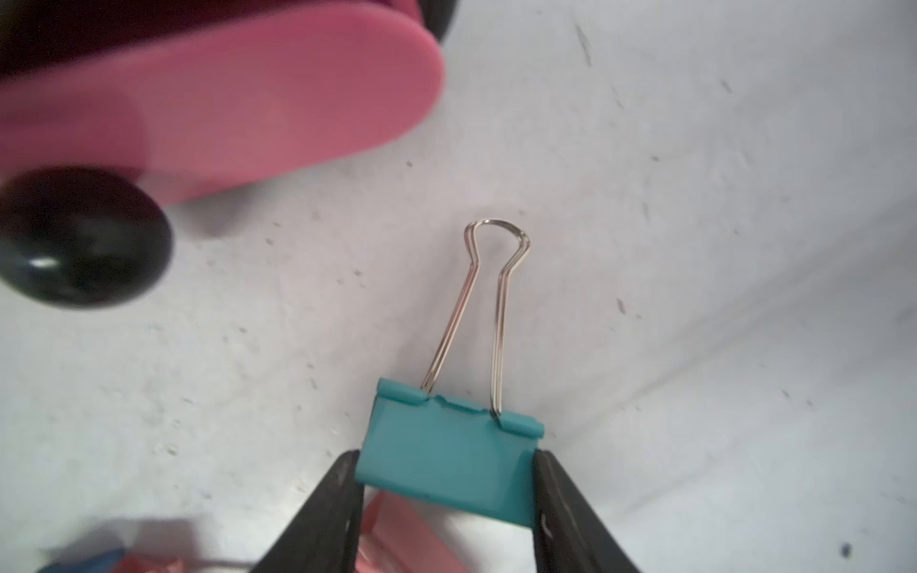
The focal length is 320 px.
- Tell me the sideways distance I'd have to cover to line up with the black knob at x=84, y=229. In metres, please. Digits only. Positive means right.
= -0.073
